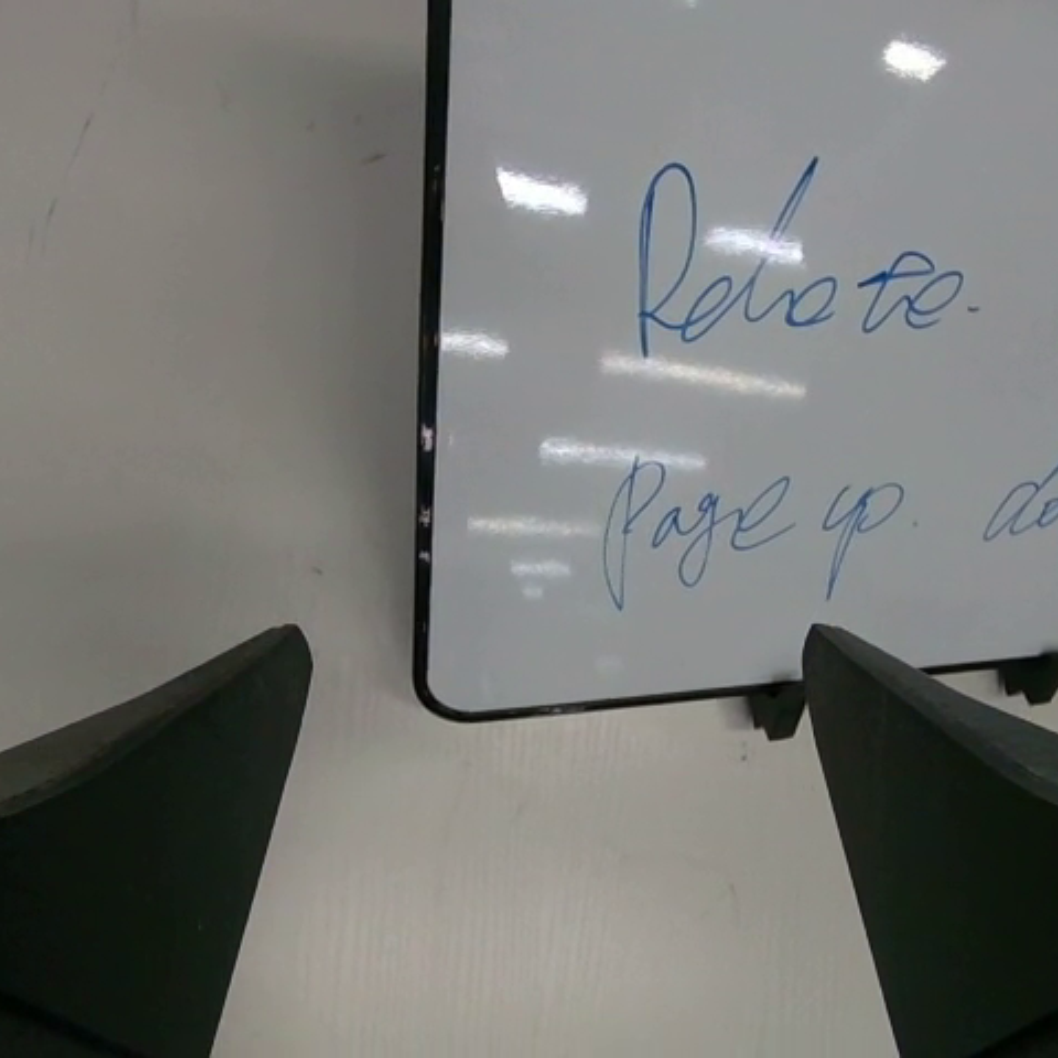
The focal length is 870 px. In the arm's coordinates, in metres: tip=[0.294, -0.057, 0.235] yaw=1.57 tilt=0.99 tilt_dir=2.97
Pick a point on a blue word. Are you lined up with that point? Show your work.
Blue word: pixel (1021, 512)
Going straight down, the gripper lands at: (438, 629)
Gap right in the picture ≈ 0.240 m
Gap up in the picture ≈ 0.048 m
Picture right, in the arm's axes = (cos(yaw), sin(yaw)) = (cos(1.57), sin(1.57)) = (0.001, 1.000)
Picture up, in the arm's axes = (-sin(yaw), cos(yaw)) = (-1.000, 0.001)
Move = gap right * picture right + gap up * picture up = 0.240 * (0.001, 1.000) + 0.048 * (-1.000, 0.001) = (-0.048, 0.240) m
New position = tip + move = (0.294, -0.057) + (-0.048, 0.240) = (0.246, 0.183) m
Length of the move = sqrt((-0.048)^2 + 0.240^2) = 0.245 m
Lined up (within 0.02 m)? 0.245 >= 0.02, so no
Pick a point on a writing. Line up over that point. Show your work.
Writing: pixel (907, 296)
Going straight down, the gripper lands at: (438, 629)
Gap right in the picture ≈ 0.146 m
Gap up in the picture ≈ 0.112 m
Picture right, in the arm's axes = (cos(yaw), sin(yaw)) = (cos(1.57), sin(1.57)) = (0.001, 1.000)
Picture up, in the arm's axes = (-sin(yaw), cos(yaw)) = (-1.000, 0.001)
Move = gap right * picture right + gap up * picture up = 0.146 * (0.001, 1.000) + 0.112 * (-1.000, 0.001) = (-0.112, 0.146) m
New position = tip + move = (0.294, -0.057) + (-0.112, 0.146) = (0.182, 0.089) m
Length of the move = sqrt((-0.112)^2 + 0.146^2) = 0.184 m
Already lined up (within 0.02 m)? 0.184 >= 0.02, so no
